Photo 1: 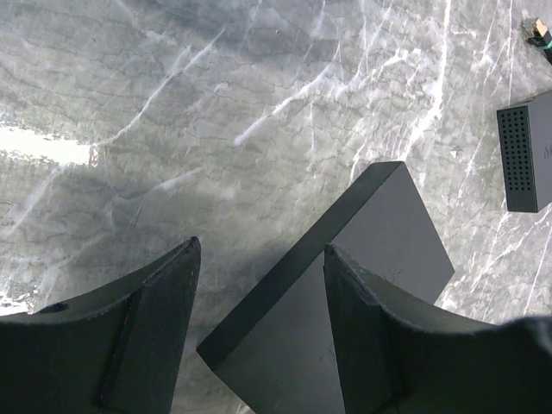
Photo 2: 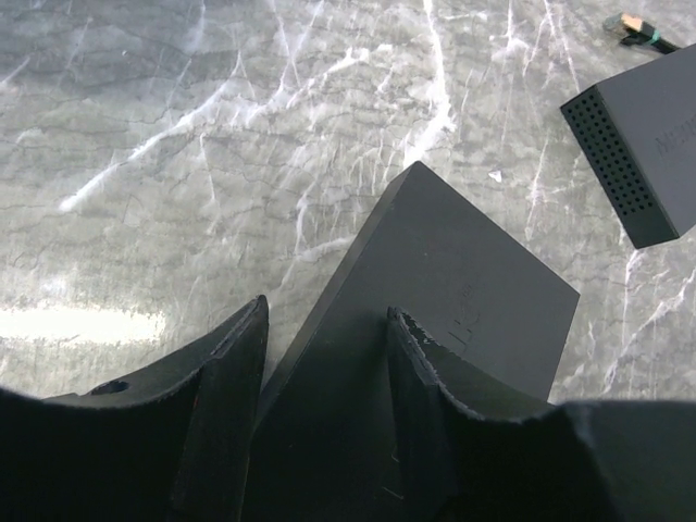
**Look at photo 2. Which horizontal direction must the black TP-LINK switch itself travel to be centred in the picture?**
left

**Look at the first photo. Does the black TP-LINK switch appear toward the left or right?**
right

